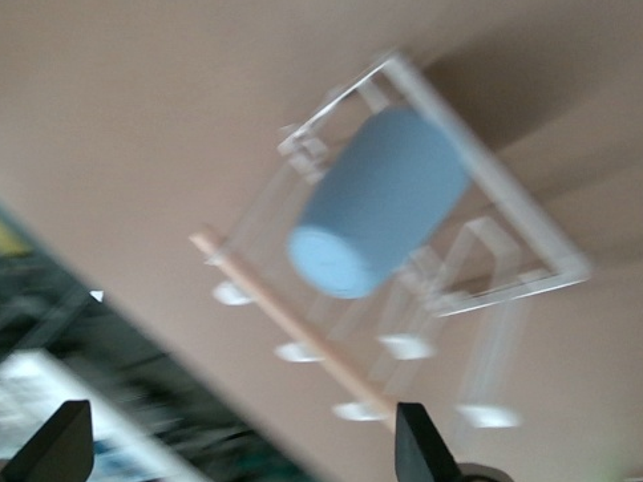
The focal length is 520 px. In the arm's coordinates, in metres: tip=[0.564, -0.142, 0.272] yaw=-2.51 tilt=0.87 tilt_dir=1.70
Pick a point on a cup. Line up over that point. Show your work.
Cup: at (379, 201)
Spot straight below the gripper: (468, 57)
Error right in the picture ≈ -0.007 m
Error up in the picture ≈ -0.020 m
Picture right, in the arm's axes = (cos(yaw), sin(yaw)) = (cos(-2.51), sin(-2.51)) = (-0.807, -0.590)
Picture up, in the arm's axes = (-sin(yaw), cos(yaw)) = (0.590, -0.807)
Move = error right × picture right + error up × picture up = -0.007 × (-0.807, -0.590) + (-0.020) × (0.590, -0.807) = (-0.006, 0.020) m
New position = tip + move = (0.564, -0.142) + (-0.006, 0.020) = (0.558, -0.122) m
Length of the move = √((-0.006)² + 0.020²) = 0.021 m
Lined up already (within 0.02 m)? 0.021 ≥ 0.02, so no
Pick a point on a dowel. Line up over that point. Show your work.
Dowel: at (292, 324)
Spot straight below the gripper: (468, 57)
Error right in the picture ≈ -0.035 m
Error up in the picture ≈ -0.099 m
Picture right, in the arm's axes = (cos(yaw), sin(yaw)) = (cos(-2.51), sin(-2.51)) = (-0.807, -0.590)
Picture up, in the arm's axes = (-sin(yaw), cos(yaw)) = (0.590, -0.807)
Move = error right × picture right + error up × picture up = -0.035 × (-0.807, -0.590) + (-0.099) × (0.590, -0.807) = (-0.030, 0.101) m
New position = tip + move = (0.564, -0.142) + (-0.030, 0.101) = (0.534, -0.041) m
Length of the move = √((-0.030)² + 0.101²) = 0.105 m
Lined up already (within 0.02 m)? 0.105 ≥ 0.02, so no
